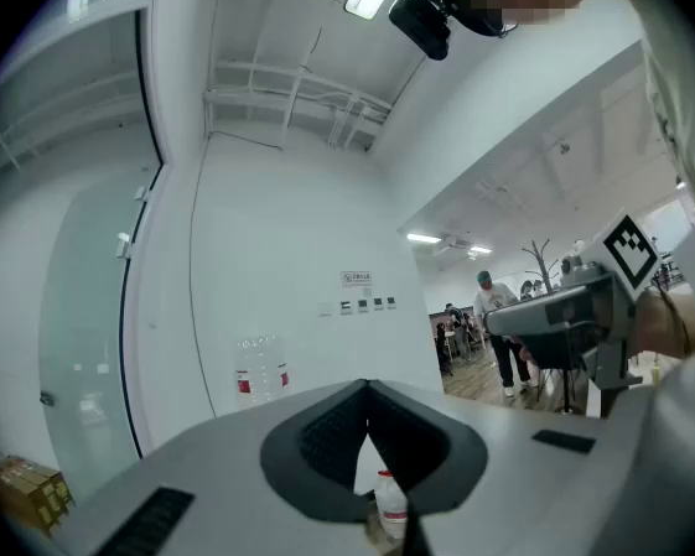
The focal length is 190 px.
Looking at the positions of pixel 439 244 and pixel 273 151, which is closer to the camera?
pixel 273 151

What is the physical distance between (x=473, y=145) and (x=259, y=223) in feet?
5.289

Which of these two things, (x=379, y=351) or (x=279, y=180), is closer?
(x=379, y=351)

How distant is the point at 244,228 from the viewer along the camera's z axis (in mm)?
1209

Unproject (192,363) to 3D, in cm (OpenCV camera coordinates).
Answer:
(-85.9, 45.3, 81.0)

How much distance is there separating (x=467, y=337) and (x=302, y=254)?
4702mm

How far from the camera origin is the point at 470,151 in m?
1.035

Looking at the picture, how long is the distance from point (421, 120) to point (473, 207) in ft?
10.123

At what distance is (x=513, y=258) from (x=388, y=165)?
5.547m

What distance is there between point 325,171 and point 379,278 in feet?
3.847

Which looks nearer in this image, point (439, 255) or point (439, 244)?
point (439, 244)

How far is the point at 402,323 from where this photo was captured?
4.784 feet

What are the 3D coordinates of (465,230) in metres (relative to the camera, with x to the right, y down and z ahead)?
(3.205, -1.339, 4.533)

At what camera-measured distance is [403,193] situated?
5.735 ft

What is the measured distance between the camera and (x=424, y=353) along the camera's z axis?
4.754 feet

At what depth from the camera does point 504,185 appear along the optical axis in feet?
9.399

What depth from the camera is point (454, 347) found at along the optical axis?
4.235 metres

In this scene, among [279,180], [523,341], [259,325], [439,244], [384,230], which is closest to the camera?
[523,341]

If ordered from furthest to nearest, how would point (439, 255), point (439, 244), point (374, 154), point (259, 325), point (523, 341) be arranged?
point (439, 255), point (439, 244), point (374, 154), point (259, 325), point (523, 341)

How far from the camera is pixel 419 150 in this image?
1523mm

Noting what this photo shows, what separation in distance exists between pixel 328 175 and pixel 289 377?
1751 mm

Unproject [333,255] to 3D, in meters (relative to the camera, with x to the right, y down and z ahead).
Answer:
(-0.104, -0.171, 1.423)

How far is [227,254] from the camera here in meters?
1.104
